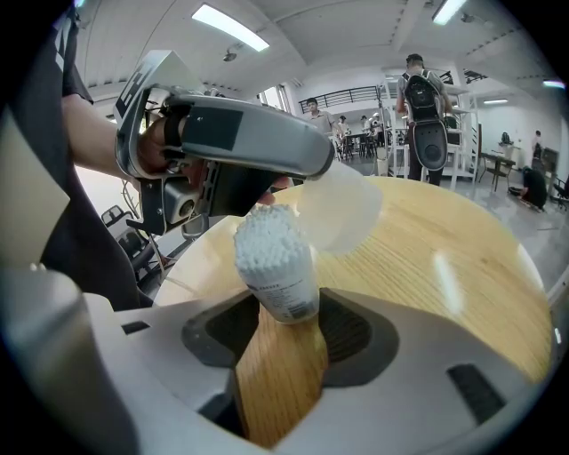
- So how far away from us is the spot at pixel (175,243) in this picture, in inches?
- Looks like 72.5 in.
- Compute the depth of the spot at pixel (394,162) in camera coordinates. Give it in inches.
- It's 77.5 in away.
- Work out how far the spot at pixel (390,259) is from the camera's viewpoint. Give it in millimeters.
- It's about 125 mm away.
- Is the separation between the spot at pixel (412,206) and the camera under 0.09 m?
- No.
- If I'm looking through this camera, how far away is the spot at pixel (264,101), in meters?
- Somewhere near 3.788 m.
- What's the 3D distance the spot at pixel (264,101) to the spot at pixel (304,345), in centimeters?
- Looks like 586.0 cm.
